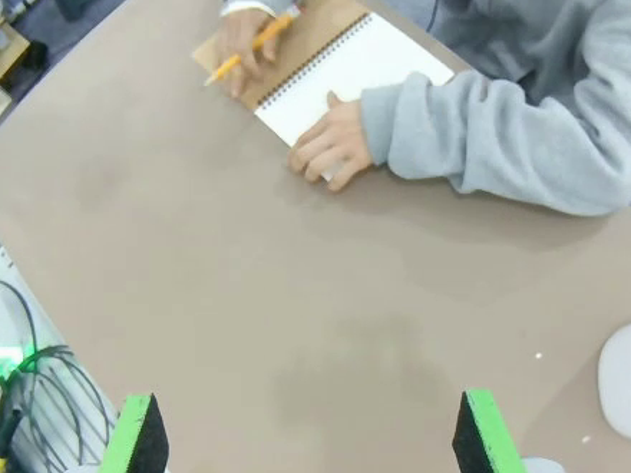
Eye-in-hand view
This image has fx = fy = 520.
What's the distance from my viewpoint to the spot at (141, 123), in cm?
approx. 65.2 centimetres
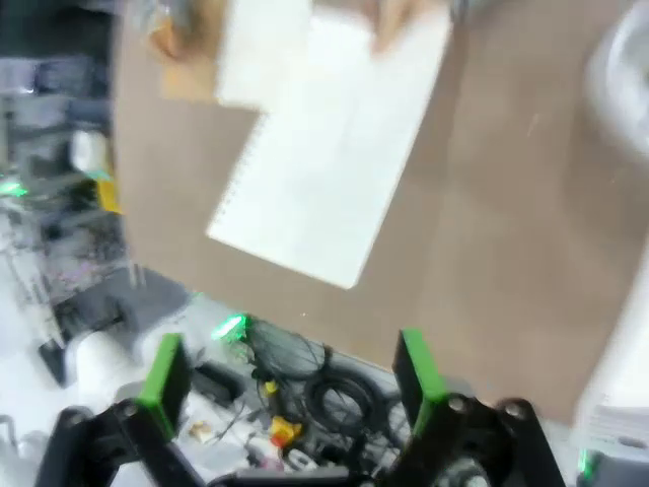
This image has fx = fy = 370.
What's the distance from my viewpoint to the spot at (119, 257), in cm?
approx. 243.2 centimetres
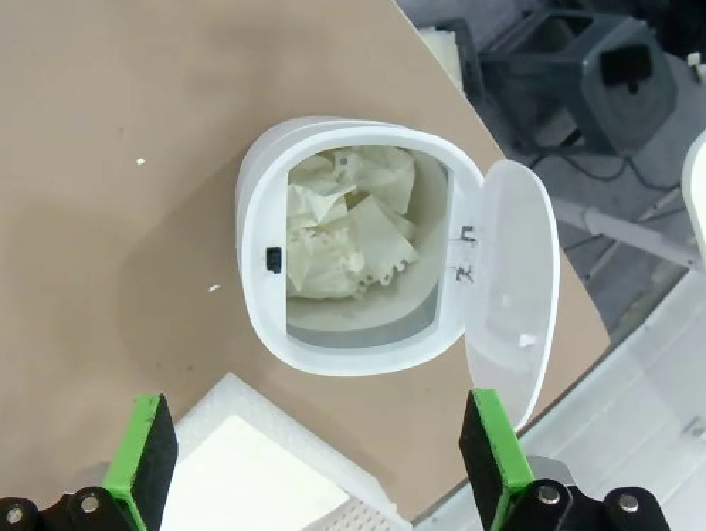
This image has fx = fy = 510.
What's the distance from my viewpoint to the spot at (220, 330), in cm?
approx. 39.3 centimetres
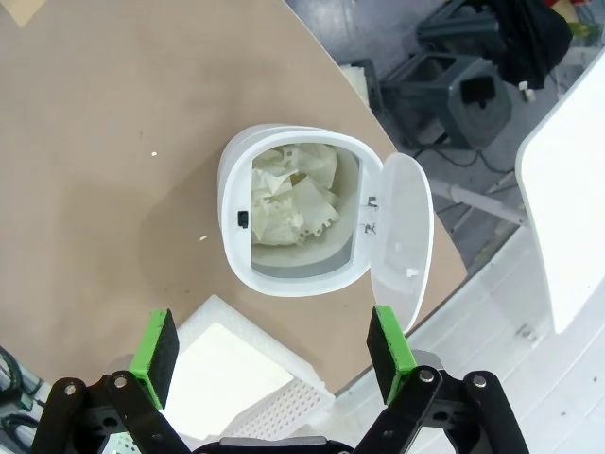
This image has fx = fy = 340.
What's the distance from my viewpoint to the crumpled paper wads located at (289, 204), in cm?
approx. 33.5 centimetres
